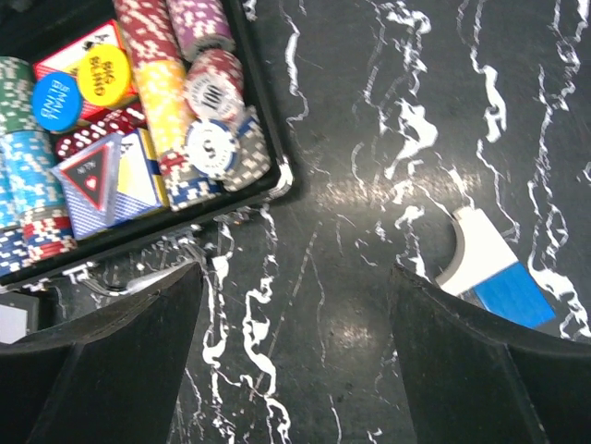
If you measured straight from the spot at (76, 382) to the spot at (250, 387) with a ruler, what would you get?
Roughly 25.8cm.

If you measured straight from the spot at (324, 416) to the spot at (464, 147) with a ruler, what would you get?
Roughly 23.0cm.

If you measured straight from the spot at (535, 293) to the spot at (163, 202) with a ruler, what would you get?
Roughly 26.2cm.

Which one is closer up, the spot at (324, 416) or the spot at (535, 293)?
The spot at (535, 293), by the look of it.

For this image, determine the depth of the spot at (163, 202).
Close to 28.1cm.

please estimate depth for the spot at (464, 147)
Approximately 25.6cm.

